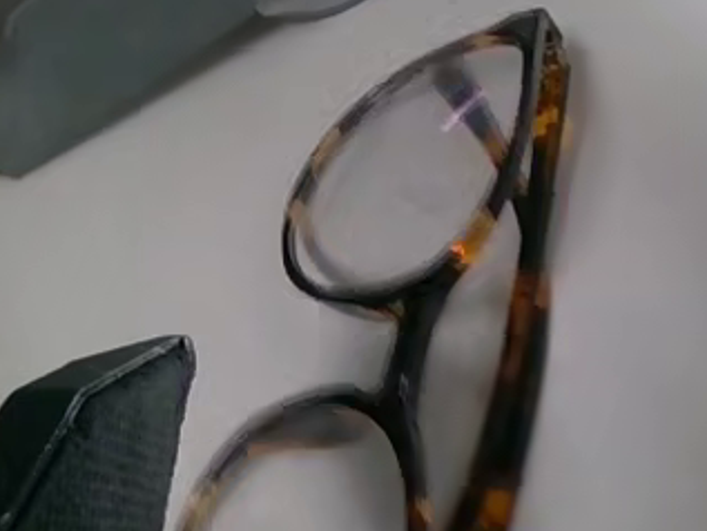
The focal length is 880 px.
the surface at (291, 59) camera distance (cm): 17.1
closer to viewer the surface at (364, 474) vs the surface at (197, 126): surface at (364, 474)
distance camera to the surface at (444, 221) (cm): 14.9
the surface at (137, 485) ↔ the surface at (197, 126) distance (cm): 9.5
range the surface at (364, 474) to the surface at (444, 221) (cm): 4.4
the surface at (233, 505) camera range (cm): 13.4
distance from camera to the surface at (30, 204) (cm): 16.6
